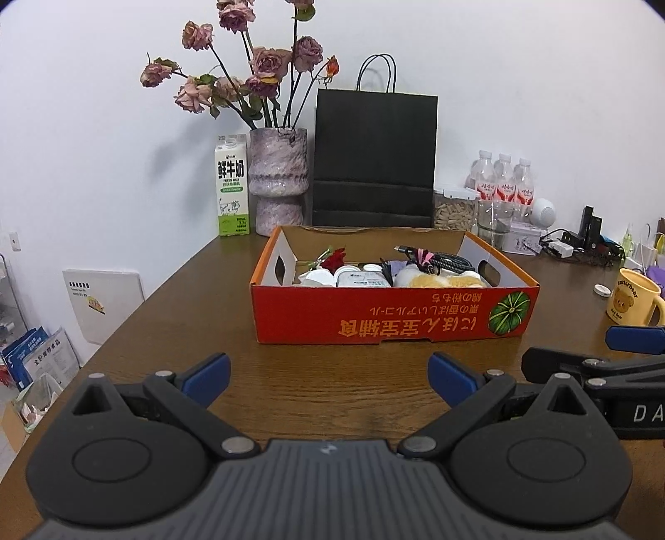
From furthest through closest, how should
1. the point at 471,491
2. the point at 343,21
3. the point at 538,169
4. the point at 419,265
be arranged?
1. the point at 538,169
2. the point at 343,21
3. the point at 419,265
4. the point at 471,491

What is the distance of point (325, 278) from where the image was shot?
389mm

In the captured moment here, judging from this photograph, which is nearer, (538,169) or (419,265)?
(419,265)

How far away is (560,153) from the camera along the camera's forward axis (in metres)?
0.651

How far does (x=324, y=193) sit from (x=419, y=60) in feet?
1.379

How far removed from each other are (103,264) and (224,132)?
2.067 feet

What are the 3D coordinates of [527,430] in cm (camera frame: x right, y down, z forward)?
(4.6, 3.6, 5.5)

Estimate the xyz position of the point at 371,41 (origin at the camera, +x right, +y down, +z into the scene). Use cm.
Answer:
(9.9, -57.0, 58.3)

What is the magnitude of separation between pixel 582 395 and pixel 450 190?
2.078 feet

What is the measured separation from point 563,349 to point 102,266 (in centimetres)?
123.3

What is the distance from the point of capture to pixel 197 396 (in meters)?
0.109

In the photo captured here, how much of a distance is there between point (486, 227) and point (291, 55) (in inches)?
21.46

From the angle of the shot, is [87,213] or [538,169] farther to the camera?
[87,213]

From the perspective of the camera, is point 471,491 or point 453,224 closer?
point 471,491

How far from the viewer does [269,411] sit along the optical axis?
241mm

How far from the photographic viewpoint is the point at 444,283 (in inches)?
13.23

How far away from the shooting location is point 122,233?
0.817 m

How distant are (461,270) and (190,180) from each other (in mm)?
706

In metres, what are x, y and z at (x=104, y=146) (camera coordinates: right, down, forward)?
(-0.694, -0.406, 0.701)

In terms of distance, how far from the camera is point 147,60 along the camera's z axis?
598mm

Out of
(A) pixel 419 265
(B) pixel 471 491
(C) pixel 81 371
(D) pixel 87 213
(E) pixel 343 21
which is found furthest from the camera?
(D) pixel 87 213

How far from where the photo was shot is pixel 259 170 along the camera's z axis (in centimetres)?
61.8

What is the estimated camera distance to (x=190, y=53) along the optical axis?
23.54 inches
